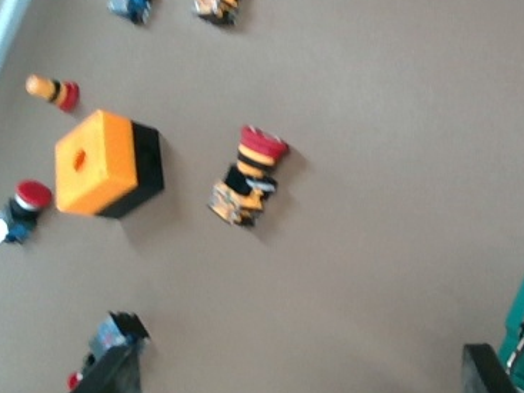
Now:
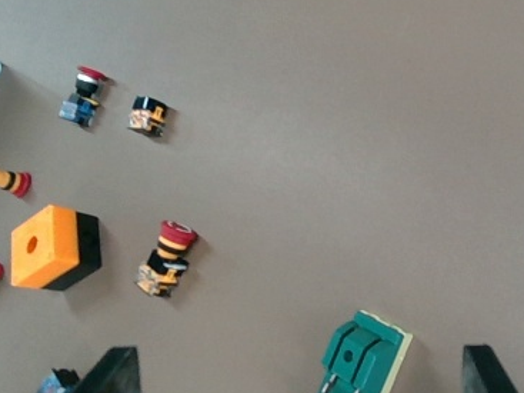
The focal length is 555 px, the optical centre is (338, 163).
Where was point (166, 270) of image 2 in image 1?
[249, 190]
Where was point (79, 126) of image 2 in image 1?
[132, 22]
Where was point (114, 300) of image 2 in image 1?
[182, 231]
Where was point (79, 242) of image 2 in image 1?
[136, 158]
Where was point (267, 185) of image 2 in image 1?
[387, 74]
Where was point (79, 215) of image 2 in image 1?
[135, 125]
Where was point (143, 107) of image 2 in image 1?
out of view
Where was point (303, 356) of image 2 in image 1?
[453, 309]
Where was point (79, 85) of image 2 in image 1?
out of view
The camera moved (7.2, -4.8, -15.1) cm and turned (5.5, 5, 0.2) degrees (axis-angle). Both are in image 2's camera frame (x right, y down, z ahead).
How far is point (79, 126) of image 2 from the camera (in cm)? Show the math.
Same point in image 1: (132, 22)
Lens distortion: small
With the camera's turn undone = (132, 22) rotated by (-5.5, -5, -0.2) degrees = (79, 74)
Disparity in y = 74 − 126 = -52 px
Pixels from centre = 74 − 163 = -89 px
Depth = (focal length × move down − pixels from centre × move ahead) ÷ disparity = (555 × (-4.8) − (-89) × (-15.1)) ÷ (-52) = (-2664 − 1343.9) ÷ (-52) = -4007.9 ÷ (-52) = 77.1 cm
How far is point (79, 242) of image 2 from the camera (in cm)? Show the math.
Same point in image 1: (136, 158)
Lens distortion: small
With the camera's turn undone = (136, 158) rotated by (-5.5, -5, -0.2) degrees = (78, 213)
Disparity in y = 213 − 242 = -29 px
Pixels from centre = 213 − 163 = 50 px
Depth = (focal length × move down − pixels from centre × move ahead) ÷ disparity = (555 × (-4.8) − 50 × (-15.1)) ÷ (-29) = (-2664 − (-755)) ÷ (-29) = -1909 ÷ (-29) = 65.8 cm
